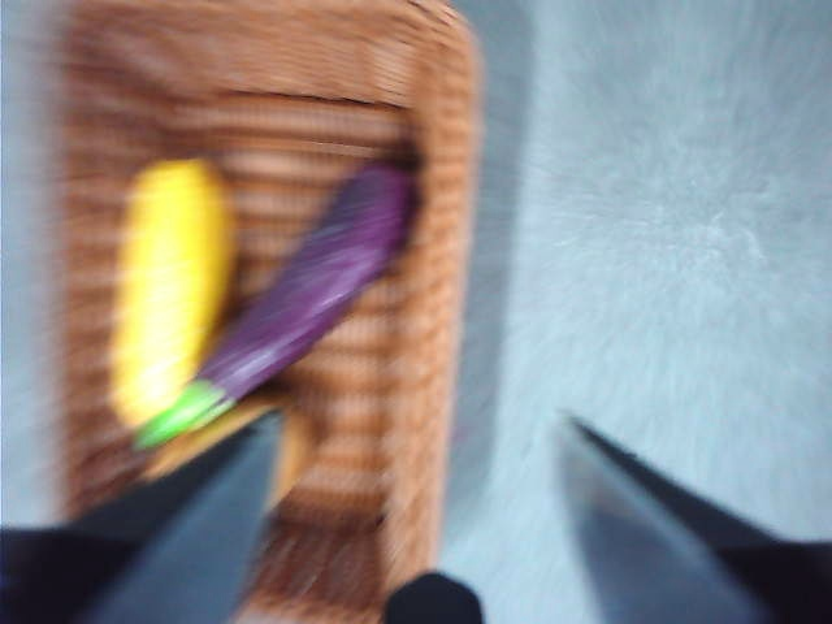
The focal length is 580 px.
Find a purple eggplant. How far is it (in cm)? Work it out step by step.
Location: (362, 230)
Endpoints: (197, 427), (407, 174)
Apparent size = √((407 − 197)² + (427 − 174)²) = 329 px
Actual size ≈ 14.6 cm
Distance from the camera = focal length × actual size / apparent size = 580 × 14.6 / 329 = 25.7 cm
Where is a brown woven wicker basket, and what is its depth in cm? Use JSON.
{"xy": [287, 91], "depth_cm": 28.9}
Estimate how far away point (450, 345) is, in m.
0.30
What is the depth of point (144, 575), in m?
0.07
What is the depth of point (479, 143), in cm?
29.6
